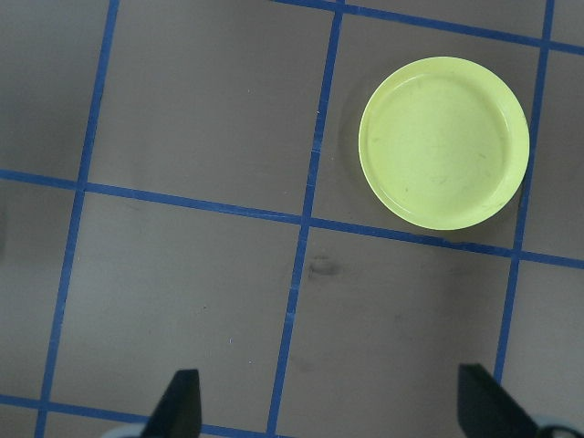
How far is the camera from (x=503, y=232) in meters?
0.467

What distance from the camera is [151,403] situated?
0.452 metres

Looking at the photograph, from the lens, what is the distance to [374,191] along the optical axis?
1.460ft

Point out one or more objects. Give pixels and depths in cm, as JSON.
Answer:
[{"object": "yellow plate", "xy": [444, 140], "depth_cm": 46.3}]

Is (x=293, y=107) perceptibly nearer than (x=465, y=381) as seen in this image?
No

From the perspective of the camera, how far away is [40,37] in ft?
1.484

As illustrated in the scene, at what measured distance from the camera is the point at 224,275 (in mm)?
456

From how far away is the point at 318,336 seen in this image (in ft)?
1.506

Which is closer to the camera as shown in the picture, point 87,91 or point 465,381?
point 465,381

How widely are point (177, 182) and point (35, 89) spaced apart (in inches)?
7.16

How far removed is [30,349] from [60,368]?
0.123ft

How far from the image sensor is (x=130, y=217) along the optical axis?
17.86 inches

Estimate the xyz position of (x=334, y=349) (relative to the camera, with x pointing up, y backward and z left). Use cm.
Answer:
(-14.2, -46.0, -4.2)

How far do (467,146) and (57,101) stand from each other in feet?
1.467

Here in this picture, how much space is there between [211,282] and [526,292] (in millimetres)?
348

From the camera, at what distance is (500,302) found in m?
0.466

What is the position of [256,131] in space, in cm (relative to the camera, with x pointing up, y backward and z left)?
(9.4, -45.9, 4.2)
